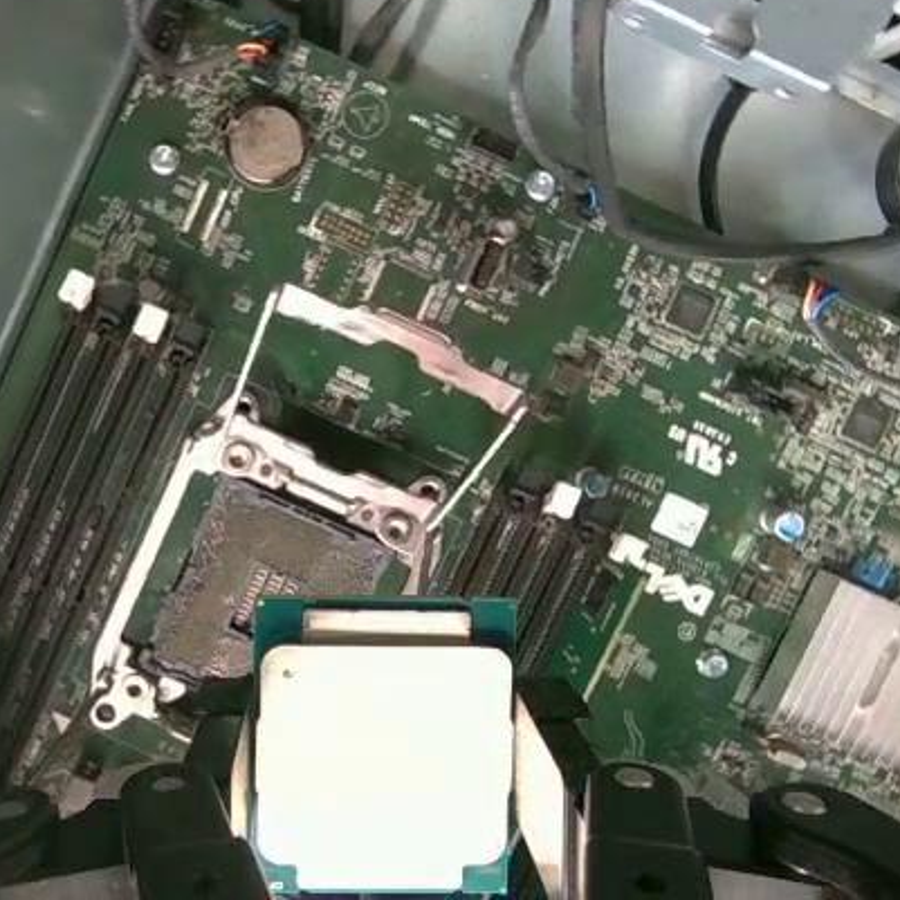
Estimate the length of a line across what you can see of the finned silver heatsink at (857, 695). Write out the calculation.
Real size ≈ 4.4 cm
Edges: (833, 749), (899, 604)
Size in the image = √((899 - 833)² + (749 - 604)²) = 159 px
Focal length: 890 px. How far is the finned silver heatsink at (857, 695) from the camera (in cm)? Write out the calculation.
Depth = focal length · real size / size in the image = 890 · 4.4 / 159 = 24.6 cm
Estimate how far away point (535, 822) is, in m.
0.13
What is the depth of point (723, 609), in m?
0.25
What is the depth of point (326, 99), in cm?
24.2
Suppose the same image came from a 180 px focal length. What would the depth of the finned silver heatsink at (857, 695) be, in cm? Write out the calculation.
Depth = focal length · real size / size in the image = 180 · 4.4 / 159 = 5.0 cm
